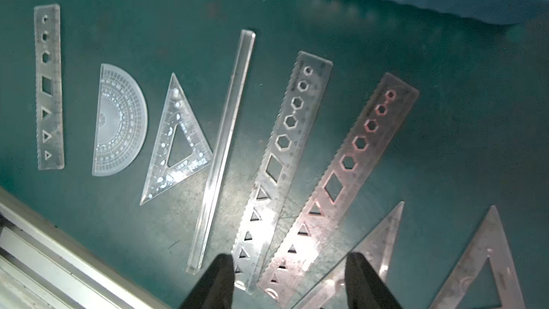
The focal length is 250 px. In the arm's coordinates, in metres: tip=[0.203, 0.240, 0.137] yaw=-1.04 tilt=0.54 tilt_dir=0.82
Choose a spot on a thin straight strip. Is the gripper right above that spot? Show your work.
Thin straight strip: at (223, 151)
Going straight down, the gripper lands at: (308, 199)
Gap right in the picture ≈ -0.080 m
Gap up in the picture ≈ 0.039 m
Picture right, in the arm's axes = (cos(yaw), sin(yaw)) = (cos(-1.04), sin(-1.04)) = (0.506, -0.862)
Picture up, in the arm's axes = (-sin(yaw), cos(yaw)) = (0.862, 0.506)
Move = gap right · picture right + gap up · picture up = -0.080 · (0.506, -0.862) + 0.039 · (0.862, 0.506) = (-0.007, 0.089) m
Target = tip + move = (0.203, 0.240) + (-0.007, 0.089) = (0.196, 0.329) m
Length of the move = √((-0.007)² + 0.089²) = 0.089 m
Lined up (within 0.02 m)? 0.089 ≥ 0.02, so no
